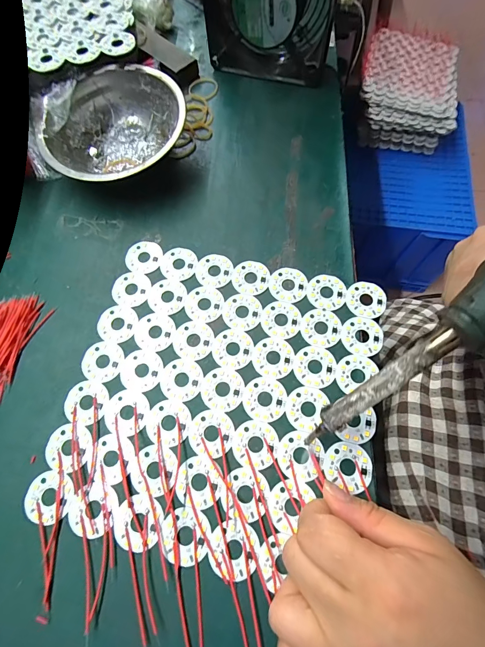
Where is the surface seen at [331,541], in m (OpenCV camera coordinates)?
(0.043, 0.106, 0.158)

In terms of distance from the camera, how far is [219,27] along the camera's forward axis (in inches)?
12.74

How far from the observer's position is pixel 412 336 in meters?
0.33

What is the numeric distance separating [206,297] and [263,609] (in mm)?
202

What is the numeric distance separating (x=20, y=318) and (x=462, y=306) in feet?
0.98

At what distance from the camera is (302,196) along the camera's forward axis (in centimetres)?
29.5

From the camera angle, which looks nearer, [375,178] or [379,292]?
[379,292]

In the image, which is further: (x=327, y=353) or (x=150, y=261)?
(x=150, y=261)

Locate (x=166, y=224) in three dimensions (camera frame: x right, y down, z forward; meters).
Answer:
(-0.067, -0.087, 0.285)

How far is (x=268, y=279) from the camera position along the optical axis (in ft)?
0.86

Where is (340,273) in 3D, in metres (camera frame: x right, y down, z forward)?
(0.080, -0.041, 0.265)

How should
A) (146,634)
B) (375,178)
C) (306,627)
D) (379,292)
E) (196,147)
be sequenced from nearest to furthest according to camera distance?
1. (306,627)
2. (146,634)
3. (379,292)
4. (196,147)
5. (375,178)

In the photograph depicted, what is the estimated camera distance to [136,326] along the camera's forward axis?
0.25 meters

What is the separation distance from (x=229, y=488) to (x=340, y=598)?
0.270 feet

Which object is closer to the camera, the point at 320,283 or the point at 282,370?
the point at 282,370

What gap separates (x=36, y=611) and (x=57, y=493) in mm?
62

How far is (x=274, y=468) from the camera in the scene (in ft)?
0.70

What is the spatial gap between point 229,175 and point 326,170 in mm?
91

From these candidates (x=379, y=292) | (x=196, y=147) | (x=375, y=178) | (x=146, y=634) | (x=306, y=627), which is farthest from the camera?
(x=375, y=178)

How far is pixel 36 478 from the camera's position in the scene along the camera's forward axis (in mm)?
215

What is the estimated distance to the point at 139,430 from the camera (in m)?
0.22

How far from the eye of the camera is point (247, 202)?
29.1 centimetres

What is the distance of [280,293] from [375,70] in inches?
35.94
